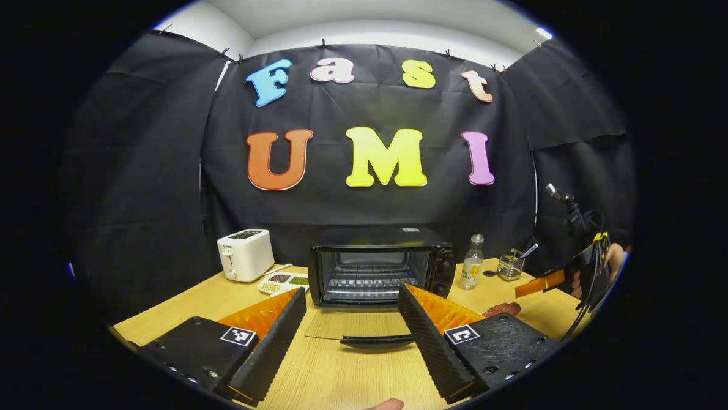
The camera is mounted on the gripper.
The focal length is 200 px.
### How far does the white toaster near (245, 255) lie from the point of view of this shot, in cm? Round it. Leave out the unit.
48

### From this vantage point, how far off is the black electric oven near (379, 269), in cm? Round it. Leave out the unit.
57

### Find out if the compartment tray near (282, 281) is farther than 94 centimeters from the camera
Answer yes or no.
no

